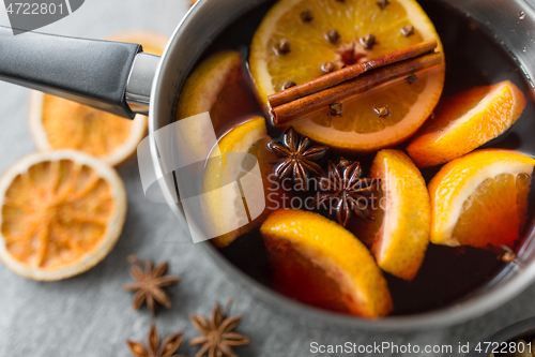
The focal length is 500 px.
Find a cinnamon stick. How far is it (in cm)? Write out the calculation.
Location: (352, 87)
Endpoints: (273, 117), (440, 55)
Apparent span = √((440 - 273)² + (117 - 55)²) = 178 px
Real span ≈ 7.9 cm
Distance = focal length × real span / apparent span = 500 × 7.9 / 178 = 22.2 cm
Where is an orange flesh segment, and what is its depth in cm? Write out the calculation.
Location: (324, 264)
Endpoints: (265, 221), (391, 311)
Apparent span = √((391 - 265)² + (311 - 221)²) = 155 px
Real span ≈ 6.2 cm
Distance = focal length × real span / apparent span = 500 × 6.2 / 155 = 20.0 cm
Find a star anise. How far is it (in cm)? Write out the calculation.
Location: (346, 191)
Endpoints: (330, 160), (358, 217)
Apparent span = √((358 - 330)² + (217 - 160)²) = 64 px
Real span ≈ 2.7 cm
Distance = focal length × real span / apparent span = 500 × 2.7 / 64 = 21.1 cm
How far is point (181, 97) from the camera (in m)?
0.221
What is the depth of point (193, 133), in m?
0.214
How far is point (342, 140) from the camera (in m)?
0.218
